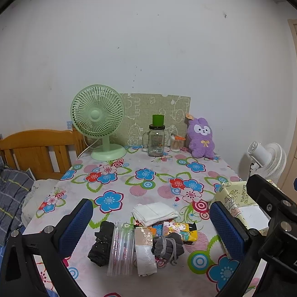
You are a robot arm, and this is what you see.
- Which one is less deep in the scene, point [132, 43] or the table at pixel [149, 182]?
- the table at pixel [149, 182]
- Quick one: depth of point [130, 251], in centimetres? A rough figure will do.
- 20 cm
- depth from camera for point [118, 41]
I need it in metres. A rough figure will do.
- 0.56 m
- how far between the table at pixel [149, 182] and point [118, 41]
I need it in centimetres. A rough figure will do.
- 70 cm
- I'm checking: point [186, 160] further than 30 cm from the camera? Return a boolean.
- true
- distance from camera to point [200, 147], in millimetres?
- 634 mm
